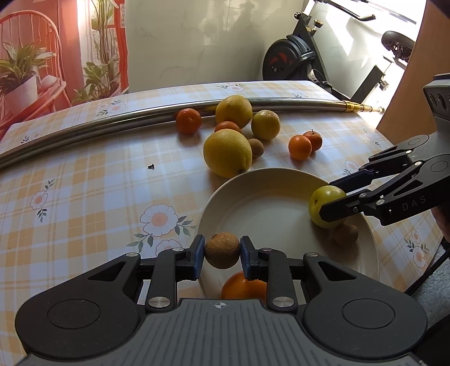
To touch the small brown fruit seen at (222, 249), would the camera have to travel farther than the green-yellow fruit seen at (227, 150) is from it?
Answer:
no
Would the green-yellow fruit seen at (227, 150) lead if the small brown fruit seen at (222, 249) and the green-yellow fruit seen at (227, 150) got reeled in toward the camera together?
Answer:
no
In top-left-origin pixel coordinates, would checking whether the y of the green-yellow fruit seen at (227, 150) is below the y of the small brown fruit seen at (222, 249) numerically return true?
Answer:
yes
